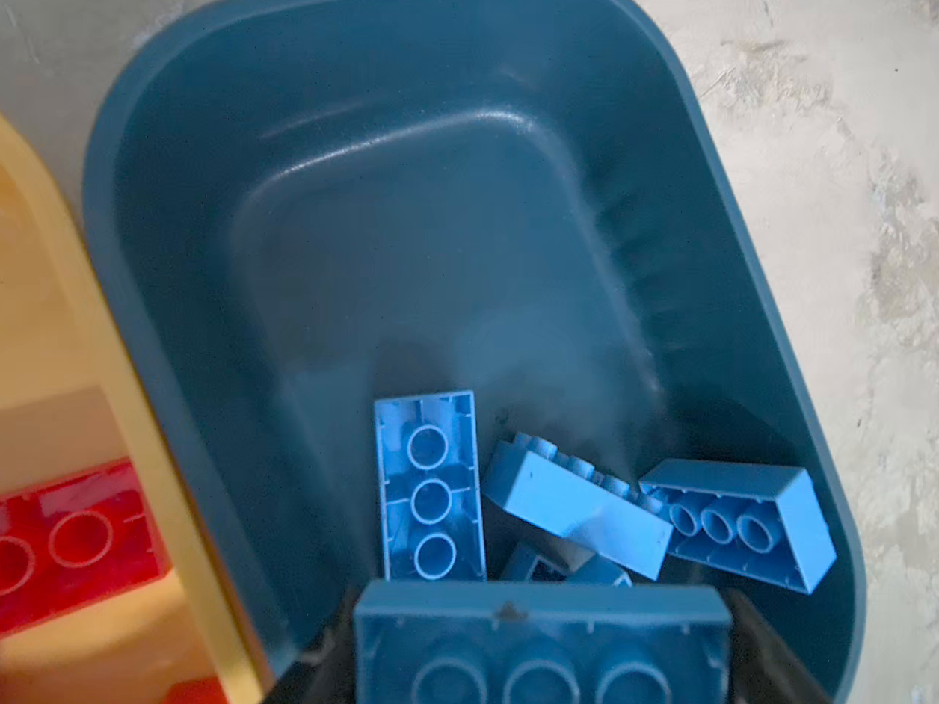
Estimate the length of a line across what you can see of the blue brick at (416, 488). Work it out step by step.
Physical size ~ 3.1 cm
Endpoints: (379, 491), (479, 485)
Size in the image = sqrt((479 - 379)**2 + (491 - 485)**2) = 100 px
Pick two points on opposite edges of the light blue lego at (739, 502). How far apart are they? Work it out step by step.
Physical size ~ 3.7 cm
Endpoints: (734, 572), (742, 464)
Size in the image = sqrt((742 - 734)**2 + (572 - 464)**2) = 108 px
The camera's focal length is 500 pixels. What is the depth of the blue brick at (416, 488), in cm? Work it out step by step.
Depth = focal length * physical size / size in the image = 500 * 3.1 / 100 = 15.5 cm
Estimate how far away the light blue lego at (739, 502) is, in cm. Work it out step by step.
Depth = focal length * physical size / size in the image = 500 * 3.7 / 108 = 17.1 cm
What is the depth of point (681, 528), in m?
0.20
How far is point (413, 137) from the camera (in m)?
0.18
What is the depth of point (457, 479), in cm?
16.1
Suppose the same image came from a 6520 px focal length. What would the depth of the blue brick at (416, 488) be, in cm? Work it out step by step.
Depth = focal length * physical size / size in the image = 6520 * 3.1 / 100 = 202.1 cm
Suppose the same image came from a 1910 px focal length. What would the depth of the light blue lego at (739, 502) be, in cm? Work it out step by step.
Depth = focal length * physical size / size in the image = 1910 * 3.7 / 108 = 65.4 cm
